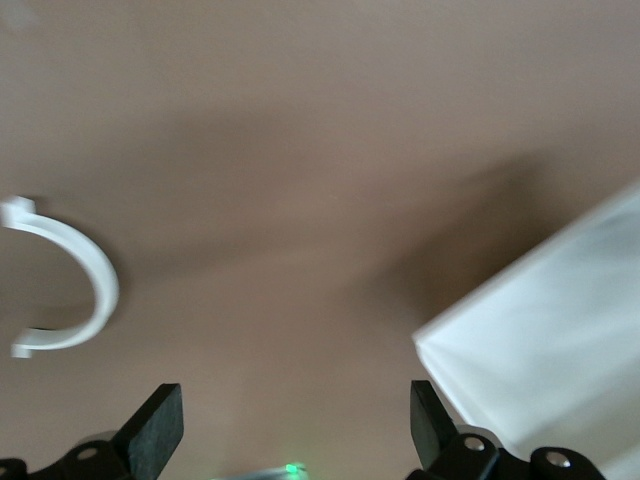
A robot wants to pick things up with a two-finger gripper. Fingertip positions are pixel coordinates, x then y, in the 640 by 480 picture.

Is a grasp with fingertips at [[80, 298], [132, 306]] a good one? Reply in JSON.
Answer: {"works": true}

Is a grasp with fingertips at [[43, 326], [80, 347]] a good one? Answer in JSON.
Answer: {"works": false, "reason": "slips"}

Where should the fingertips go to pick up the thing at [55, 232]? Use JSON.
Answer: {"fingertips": [[89, 287], [124, 293]]}

